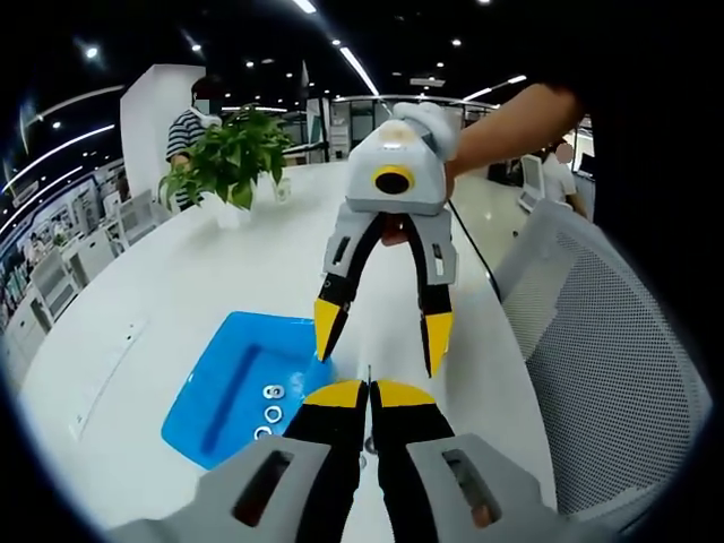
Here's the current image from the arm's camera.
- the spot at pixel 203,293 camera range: 35 centimetres
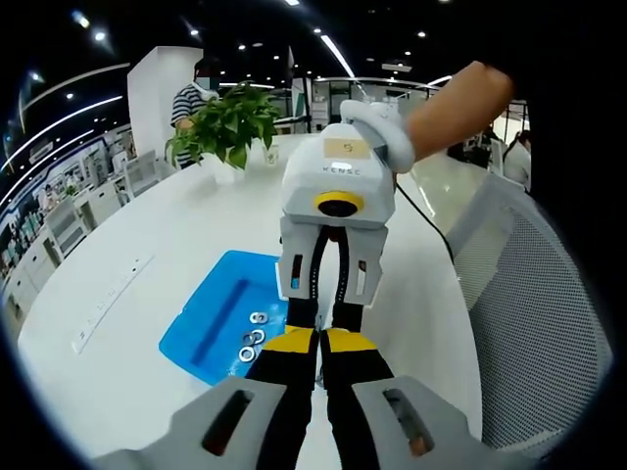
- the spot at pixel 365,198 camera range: 11 centimetres
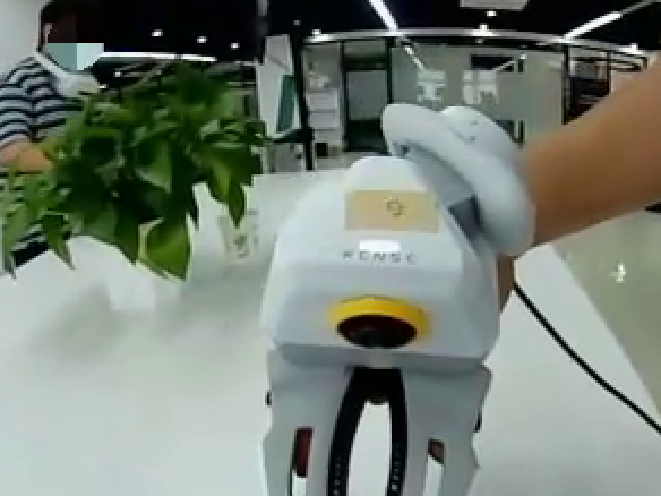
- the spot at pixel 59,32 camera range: 120 centimetres
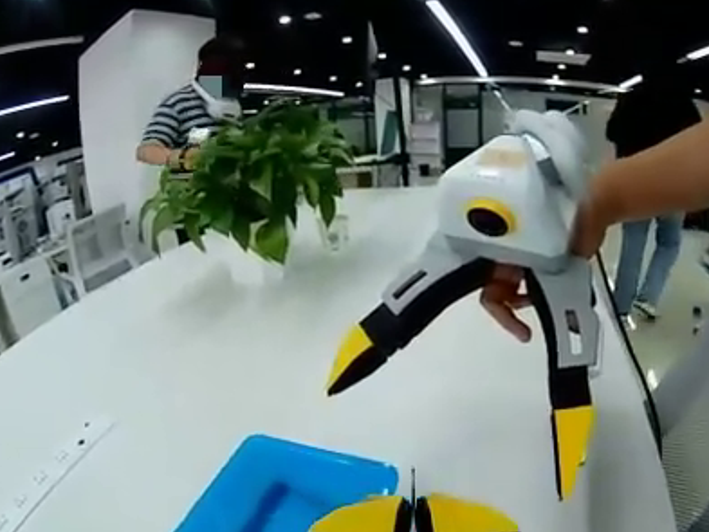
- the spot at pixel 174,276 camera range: 88 centimetres
